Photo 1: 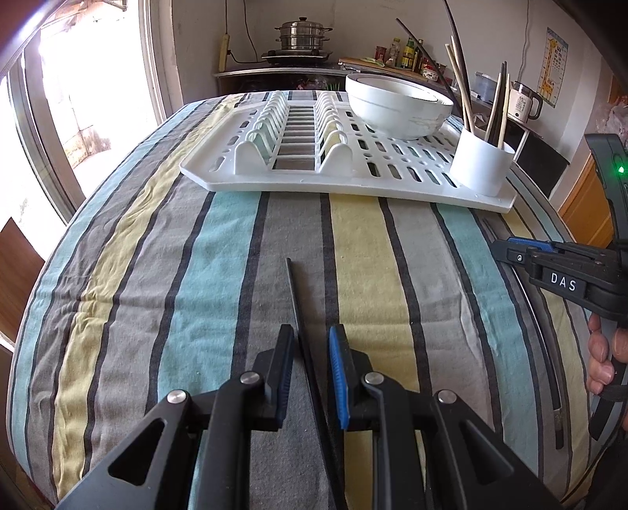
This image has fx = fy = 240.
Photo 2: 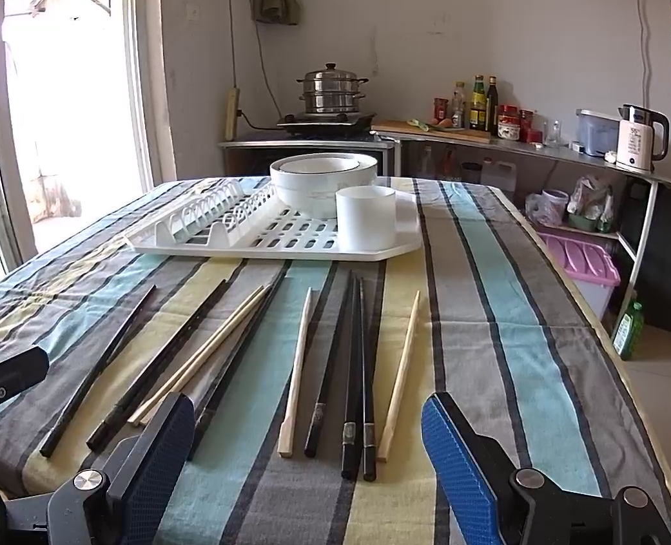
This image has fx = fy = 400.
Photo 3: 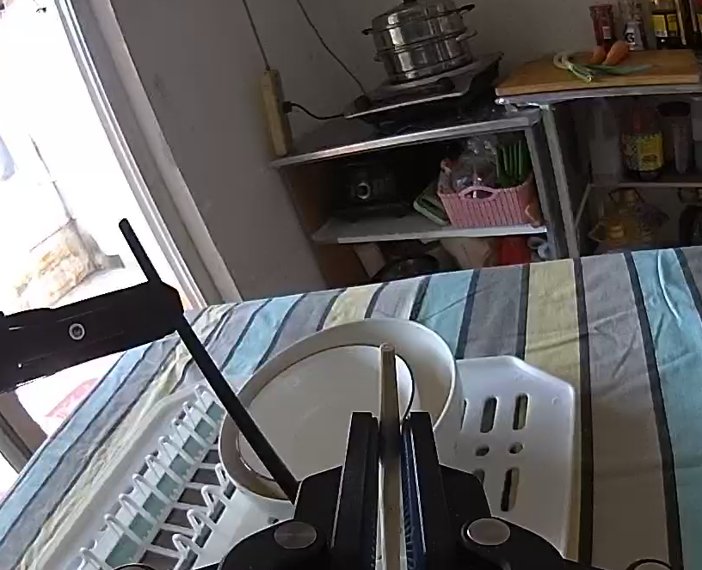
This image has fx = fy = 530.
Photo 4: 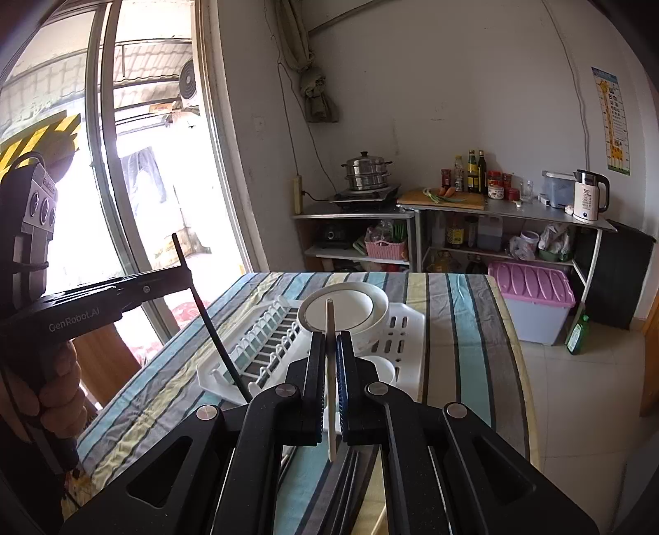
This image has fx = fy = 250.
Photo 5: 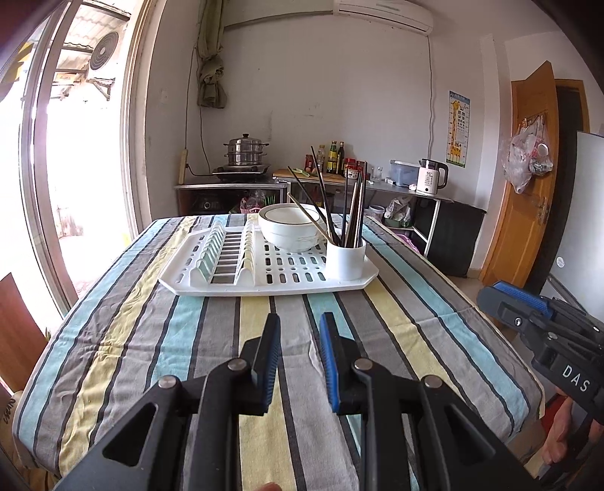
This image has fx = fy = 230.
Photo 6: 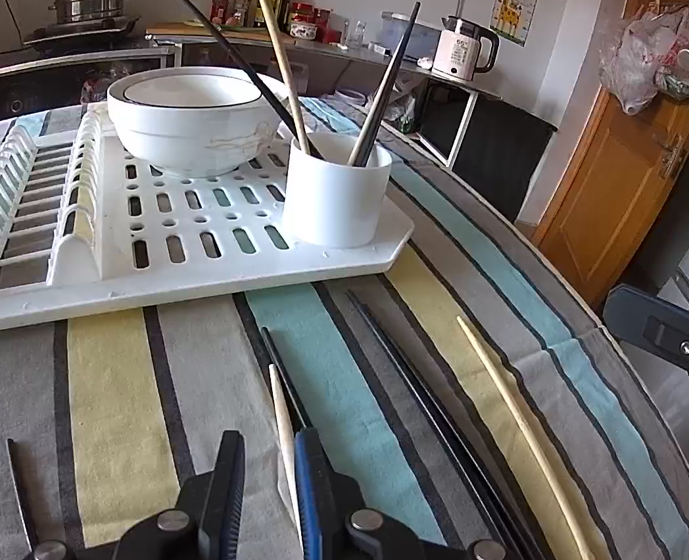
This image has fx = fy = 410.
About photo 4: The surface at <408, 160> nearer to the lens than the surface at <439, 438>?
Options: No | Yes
No
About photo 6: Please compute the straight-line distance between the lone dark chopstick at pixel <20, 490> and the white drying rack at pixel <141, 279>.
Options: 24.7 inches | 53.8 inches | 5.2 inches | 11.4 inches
5.2 inches
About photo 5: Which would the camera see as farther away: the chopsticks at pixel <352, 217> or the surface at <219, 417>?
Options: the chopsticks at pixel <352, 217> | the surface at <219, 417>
the chopsticks at pixel <352, 217>
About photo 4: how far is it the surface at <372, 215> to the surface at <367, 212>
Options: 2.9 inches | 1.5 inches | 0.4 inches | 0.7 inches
1.5 inches
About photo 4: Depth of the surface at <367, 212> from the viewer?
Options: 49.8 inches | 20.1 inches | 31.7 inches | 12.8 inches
49.8 inches
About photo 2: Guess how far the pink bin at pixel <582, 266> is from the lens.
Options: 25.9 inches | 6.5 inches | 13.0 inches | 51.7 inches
51.7 inches
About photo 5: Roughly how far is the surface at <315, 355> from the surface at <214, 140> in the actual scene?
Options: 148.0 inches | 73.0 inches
73.0 inches
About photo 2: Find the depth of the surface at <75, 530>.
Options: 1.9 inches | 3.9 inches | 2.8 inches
1.9 inches
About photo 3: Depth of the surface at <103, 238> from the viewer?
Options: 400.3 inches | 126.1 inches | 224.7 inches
126.1 inches
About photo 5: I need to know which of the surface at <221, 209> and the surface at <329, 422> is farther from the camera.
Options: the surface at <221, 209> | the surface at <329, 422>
the surface at <221, 209>
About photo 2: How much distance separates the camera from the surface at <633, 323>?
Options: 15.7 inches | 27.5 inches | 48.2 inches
48.2 inches
